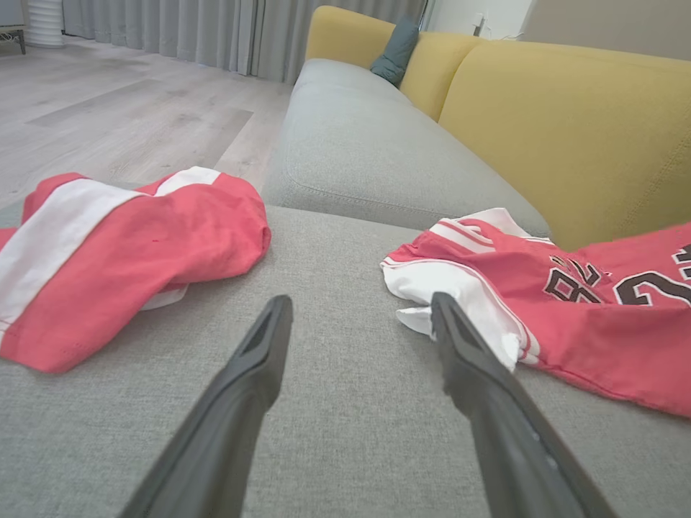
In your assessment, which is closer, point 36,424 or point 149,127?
point 36,424

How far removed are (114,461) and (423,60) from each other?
211.8cm

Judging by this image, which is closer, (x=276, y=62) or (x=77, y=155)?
(x=77, y=155)

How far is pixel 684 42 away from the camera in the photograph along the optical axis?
2.724ft

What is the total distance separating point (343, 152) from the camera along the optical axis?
0.665 meters

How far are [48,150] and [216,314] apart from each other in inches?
54.80

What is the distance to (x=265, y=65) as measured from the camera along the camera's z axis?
130.30 inches

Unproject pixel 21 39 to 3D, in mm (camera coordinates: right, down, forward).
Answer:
(-2039, -1385, 2211)

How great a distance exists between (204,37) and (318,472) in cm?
382.5

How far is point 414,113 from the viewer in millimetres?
1317

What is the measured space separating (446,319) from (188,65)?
369.7 centimetres

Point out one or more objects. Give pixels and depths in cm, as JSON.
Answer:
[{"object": "yellow backrest", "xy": [604, 122], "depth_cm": 65.6}, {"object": "jersey", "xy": [654, 338], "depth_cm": 25.2}]

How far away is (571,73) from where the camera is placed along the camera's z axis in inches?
31.01

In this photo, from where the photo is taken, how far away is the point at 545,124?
825mm

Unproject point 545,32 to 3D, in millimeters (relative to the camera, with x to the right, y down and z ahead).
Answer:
(817, -929, 1412)

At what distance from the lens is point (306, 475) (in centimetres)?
16.1

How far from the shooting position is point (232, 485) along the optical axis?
0.059m

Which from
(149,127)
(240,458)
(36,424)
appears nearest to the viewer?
(240,458)
